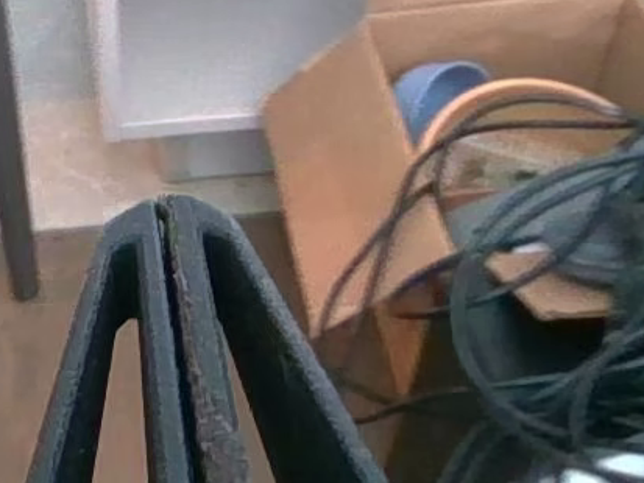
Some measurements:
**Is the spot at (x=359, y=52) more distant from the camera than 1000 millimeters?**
no

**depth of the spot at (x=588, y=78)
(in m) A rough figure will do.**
1.00 meters

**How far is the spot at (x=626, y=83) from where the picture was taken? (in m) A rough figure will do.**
0.96 meters

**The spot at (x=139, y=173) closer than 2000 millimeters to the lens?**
yes

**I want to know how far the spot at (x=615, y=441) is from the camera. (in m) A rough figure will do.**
0.53 meters

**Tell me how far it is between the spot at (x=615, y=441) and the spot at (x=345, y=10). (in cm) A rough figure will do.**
66 centimeters

